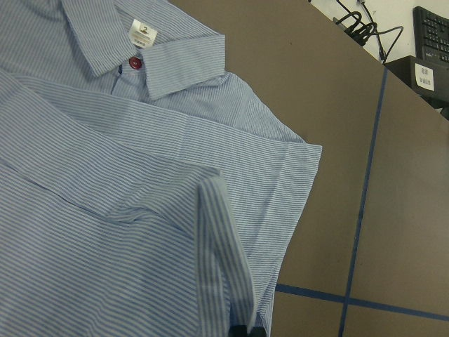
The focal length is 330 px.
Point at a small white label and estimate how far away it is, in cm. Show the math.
Position in the image: (423, 73)
Opposite edges: (424, 67), (424, 88)
Span in pixels = 88 − 67 = 21 px
Real span ≈ 4.8 cm
Depth = focal length × real span / span in pixels = 330 × 4.8 / 21 = 75.4 cm
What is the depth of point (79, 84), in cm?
29.6
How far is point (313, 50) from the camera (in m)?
0.475
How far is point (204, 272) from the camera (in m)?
0.187
